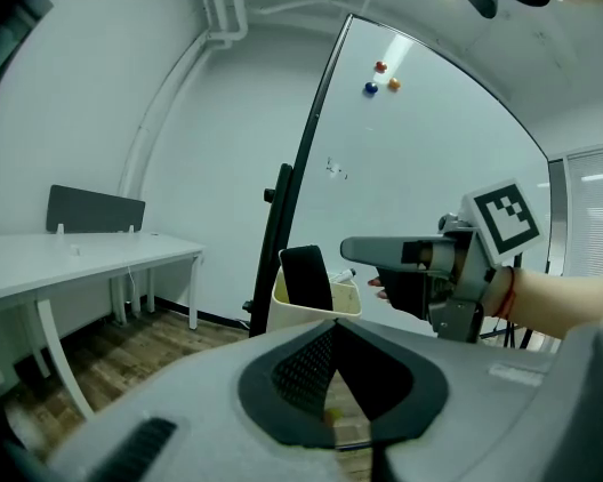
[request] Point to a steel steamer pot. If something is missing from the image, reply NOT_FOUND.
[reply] NOT_FOUND
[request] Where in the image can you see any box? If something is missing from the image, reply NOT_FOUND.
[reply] column 304, row 316
